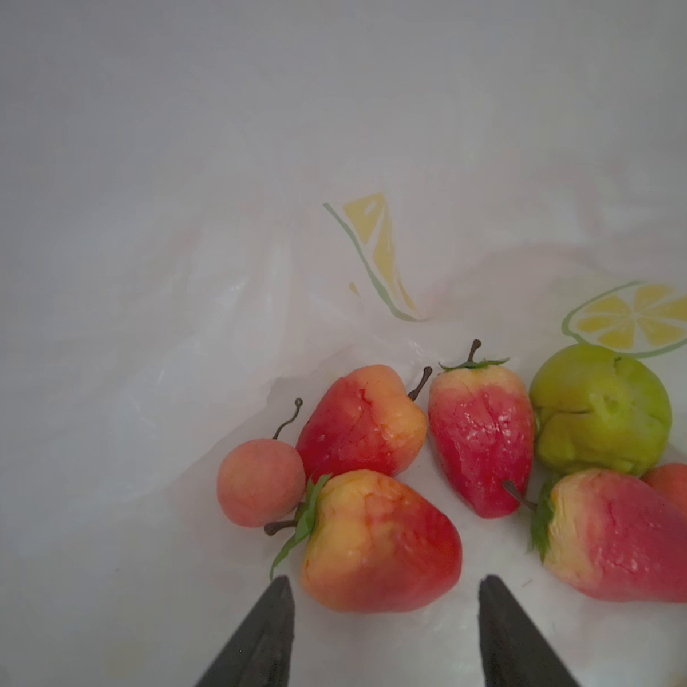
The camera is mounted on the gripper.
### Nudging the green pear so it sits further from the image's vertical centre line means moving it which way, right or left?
right

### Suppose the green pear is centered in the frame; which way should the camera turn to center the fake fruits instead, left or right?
left

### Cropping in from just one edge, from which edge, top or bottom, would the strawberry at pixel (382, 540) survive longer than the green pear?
top

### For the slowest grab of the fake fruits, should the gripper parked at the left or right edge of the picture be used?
left

